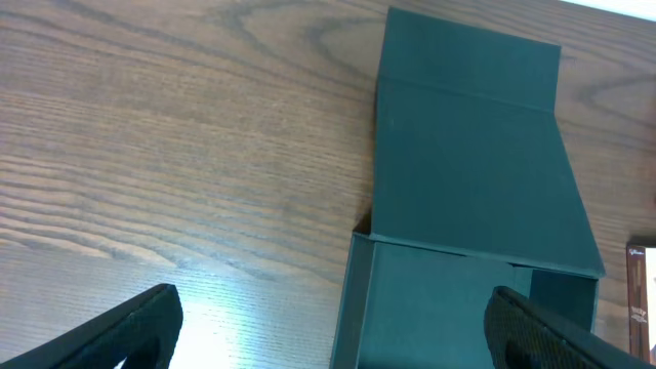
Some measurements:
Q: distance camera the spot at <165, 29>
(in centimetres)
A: 33.0 cm
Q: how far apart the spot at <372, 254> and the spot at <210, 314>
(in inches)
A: 6.8 in
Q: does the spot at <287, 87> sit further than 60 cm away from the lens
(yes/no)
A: no
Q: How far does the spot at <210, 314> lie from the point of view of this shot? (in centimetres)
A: 31.7 cm
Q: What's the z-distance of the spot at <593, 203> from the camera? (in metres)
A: 0.367 m
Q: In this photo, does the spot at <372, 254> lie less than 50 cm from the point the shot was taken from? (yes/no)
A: yes
